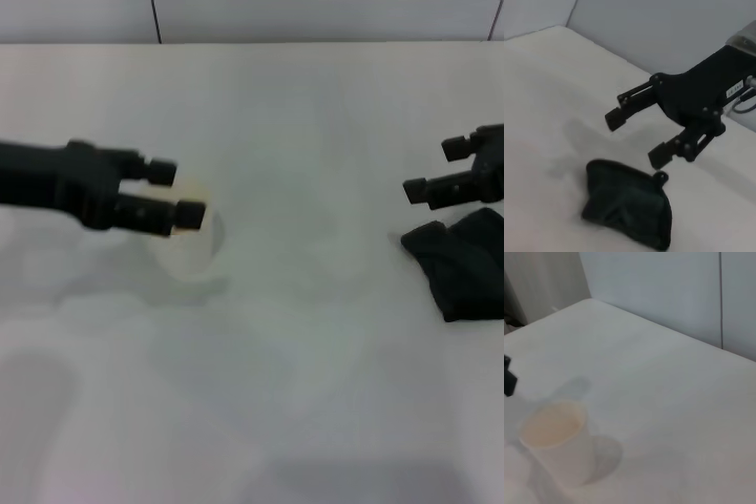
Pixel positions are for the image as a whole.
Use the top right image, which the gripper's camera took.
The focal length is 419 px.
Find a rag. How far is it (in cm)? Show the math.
Location: (627, 211)
Edges: (588, 195), (671, 213)
Size in the image = sqrt((671 - 588)^2 + (213 - 195)^2) = 85 px
Real size: about 9.4 cm
Depth = focal length * real size / size in the image = 419 * 9.4 / 85 = 46.3 cm
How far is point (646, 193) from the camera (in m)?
0.468
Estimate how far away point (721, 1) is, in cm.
76.7
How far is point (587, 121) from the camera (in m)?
0.603
